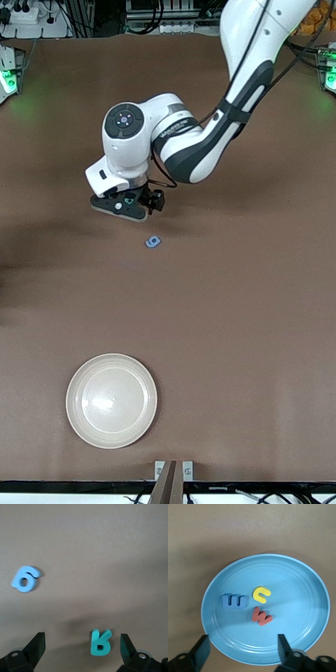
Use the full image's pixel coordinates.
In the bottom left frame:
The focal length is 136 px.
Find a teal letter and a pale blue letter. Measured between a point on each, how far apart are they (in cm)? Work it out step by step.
Teal letter: pixel (100, 642), depth ≈ 17.4 cm
Pale blue letter: pixel (25, 579), depth ≈ 16.7 cm
Offset across the image ≈ 12.4 cm
Depth offset = 17.4 − 16.7 = 0.7 cm
Distance = √(offset across the image² + depth offset²) = √(12.4² + 0.7²) = 12.4 cm
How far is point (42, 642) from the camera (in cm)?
14.5
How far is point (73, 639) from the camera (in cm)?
18.0
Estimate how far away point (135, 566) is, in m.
0.170
